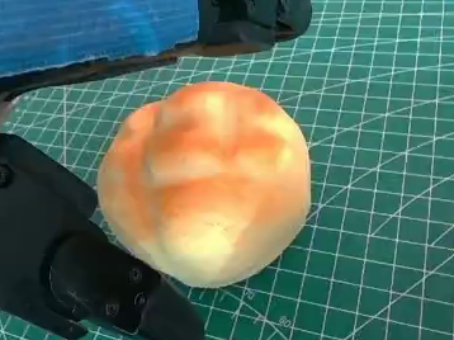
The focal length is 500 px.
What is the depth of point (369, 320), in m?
0.16
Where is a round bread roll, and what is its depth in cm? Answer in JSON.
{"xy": [206, 179], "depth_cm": 15.6}
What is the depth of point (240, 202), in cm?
15.4
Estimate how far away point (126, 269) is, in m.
0.10
